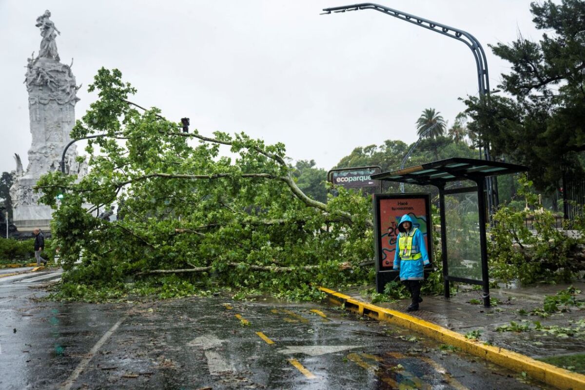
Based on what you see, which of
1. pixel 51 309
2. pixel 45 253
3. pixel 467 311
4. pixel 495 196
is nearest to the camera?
pixel 467 311

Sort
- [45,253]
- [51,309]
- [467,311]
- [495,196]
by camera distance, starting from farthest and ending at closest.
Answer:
[495,196]
[45,253]
[51,309]
[467,311]

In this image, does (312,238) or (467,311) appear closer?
(467,311)

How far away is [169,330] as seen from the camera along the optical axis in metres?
8.19

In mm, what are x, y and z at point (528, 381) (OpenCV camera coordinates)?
(2328, 1846, 5461)

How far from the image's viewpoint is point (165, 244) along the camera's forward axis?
46.5 ft

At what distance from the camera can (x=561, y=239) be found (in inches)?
482

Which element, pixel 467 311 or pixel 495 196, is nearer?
pixel 467 311

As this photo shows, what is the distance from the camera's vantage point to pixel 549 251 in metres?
12.3

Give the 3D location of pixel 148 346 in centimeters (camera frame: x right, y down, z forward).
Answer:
(-182, 192, 700)

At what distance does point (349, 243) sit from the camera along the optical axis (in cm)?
1367

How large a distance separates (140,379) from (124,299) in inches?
280

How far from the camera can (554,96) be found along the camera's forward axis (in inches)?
583

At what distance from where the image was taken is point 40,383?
536 cm

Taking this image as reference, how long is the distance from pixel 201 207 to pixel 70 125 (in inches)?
1350

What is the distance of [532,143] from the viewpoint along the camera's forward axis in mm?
14523

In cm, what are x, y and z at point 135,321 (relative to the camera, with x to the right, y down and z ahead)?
(-256, 207, 901)

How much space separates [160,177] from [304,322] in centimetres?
696

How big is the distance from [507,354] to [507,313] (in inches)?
107

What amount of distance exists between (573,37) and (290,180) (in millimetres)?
7990

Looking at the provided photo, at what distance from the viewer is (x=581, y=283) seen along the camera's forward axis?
1184 centimetres

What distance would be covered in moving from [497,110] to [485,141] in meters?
0.92

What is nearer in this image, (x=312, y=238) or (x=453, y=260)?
(x=453, y=260)
